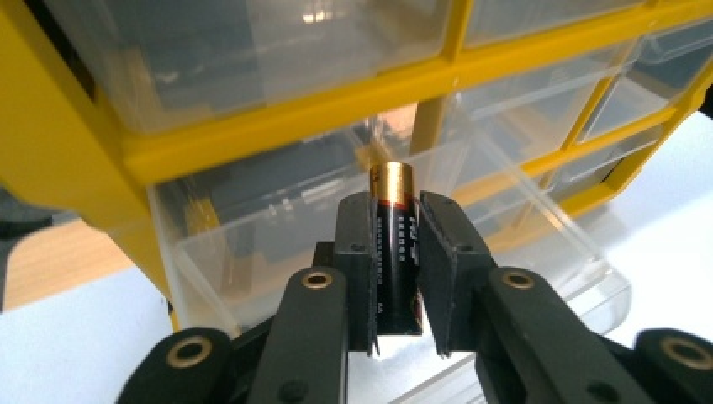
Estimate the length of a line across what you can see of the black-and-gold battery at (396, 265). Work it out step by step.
Physical span ≈ 4.9 cm
Edge pixels: (391, 162), (400, 333)
Span in the image = √((400 - 391)² + (333 - 162)²) = 171 px
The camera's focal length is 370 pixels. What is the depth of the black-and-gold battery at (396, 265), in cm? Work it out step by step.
Distance from the camera = focal length · physical span / span in the image = 370 · 4.9 / 171 = 10.6 cm
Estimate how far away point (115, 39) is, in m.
0.09
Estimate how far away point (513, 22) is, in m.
0.15
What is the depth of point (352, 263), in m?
0.08
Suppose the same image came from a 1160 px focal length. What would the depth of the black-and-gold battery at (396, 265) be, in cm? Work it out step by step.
Distance from the camera = focal length · physical span / span in the image = 1160 · 4.9 / 171 = 33.2 cm
